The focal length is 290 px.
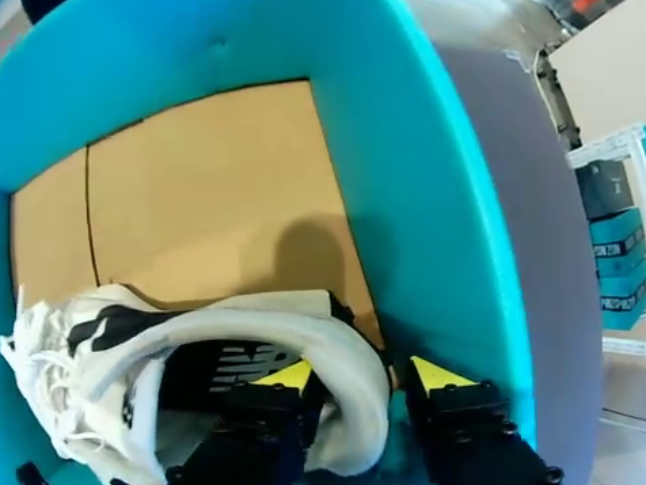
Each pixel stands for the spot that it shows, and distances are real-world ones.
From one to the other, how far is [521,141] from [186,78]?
1.110 ft

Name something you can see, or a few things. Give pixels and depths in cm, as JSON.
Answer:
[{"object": "brown cardboard floor", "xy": [213, 192], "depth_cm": 19.6}]

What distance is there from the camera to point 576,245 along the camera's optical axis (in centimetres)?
24.8

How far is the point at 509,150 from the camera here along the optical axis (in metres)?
0.248

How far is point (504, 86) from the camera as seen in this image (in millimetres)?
262

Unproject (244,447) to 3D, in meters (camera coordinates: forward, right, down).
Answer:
(0.060, -0.023, 0.054)

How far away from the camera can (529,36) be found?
1.451 metres

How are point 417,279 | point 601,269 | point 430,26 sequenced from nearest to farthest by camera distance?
point 417,279
point 430,26
point 601,269

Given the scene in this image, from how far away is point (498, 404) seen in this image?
0.064 m

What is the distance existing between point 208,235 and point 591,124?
2095mm

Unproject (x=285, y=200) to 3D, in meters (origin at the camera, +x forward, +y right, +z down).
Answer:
(0.203, -0.027, -0.030)

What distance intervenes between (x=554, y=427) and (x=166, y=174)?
0.493 metres

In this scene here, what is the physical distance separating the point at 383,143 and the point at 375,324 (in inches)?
5.15

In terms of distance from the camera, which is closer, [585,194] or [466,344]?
[466,344]

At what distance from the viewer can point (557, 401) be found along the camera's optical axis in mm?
216

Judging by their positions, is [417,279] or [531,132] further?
[531,132]

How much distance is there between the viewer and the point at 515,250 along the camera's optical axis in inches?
9.16

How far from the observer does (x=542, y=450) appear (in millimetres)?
205
